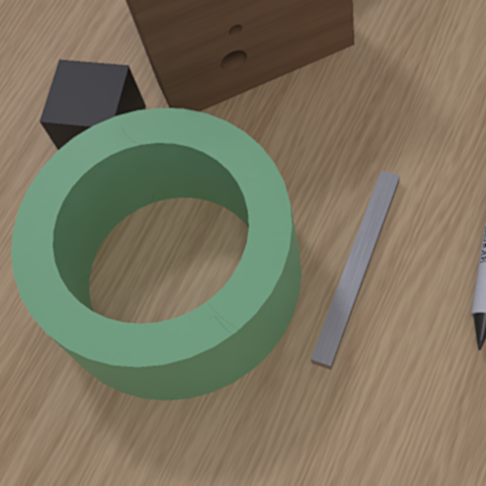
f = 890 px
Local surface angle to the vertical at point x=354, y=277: 89°
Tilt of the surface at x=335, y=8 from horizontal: 90°
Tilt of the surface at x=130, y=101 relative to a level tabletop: 90°
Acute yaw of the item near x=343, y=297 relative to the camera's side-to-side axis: 68°
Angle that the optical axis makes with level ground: 64°
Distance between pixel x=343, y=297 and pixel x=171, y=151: 9 cm
